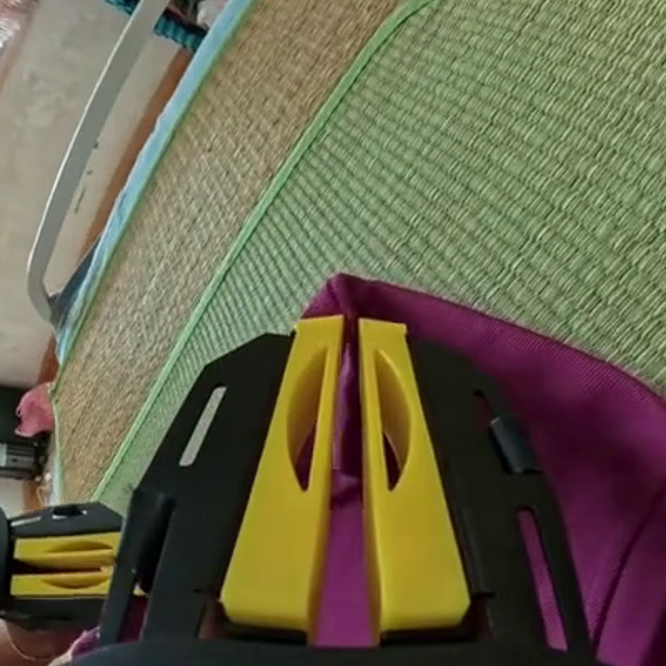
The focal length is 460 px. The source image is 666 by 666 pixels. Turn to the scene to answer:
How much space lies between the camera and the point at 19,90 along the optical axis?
1996 mm

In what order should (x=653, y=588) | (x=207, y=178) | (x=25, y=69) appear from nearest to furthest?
(x=653, y=588), (x=207, y=178), (x=25, y=69)

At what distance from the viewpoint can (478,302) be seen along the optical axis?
17.9cm

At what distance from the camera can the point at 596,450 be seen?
0.400 feet

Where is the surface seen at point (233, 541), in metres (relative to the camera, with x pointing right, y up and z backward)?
(-0.016, -0.033, -0.067)

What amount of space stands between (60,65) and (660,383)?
2.848 m

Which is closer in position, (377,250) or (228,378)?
(228,378)

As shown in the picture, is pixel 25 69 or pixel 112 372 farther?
pixel 25 69

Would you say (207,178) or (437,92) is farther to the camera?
(207,178)

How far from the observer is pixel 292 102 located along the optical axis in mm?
326

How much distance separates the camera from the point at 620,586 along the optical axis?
0.104m

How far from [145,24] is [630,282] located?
635mm

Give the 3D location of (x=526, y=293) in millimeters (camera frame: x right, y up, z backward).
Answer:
(72, 15, -163)

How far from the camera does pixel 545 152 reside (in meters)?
0.165

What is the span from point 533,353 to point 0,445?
3.887 metres

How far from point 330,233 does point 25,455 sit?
3.690 metres

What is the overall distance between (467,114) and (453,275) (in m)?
0.080

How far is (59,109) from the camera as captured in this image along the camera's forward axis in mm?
2166

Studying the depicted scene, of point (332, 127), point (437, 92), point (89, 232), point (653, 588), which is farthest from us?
point (89, 232)

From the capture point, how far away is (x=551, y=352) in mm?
143

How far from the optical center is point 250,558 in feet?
0.214

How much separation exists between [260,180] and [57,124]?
2645 millimetres

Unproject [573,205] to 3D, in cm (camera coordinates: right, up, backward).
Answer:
(8.8, 4.7, -15.3)
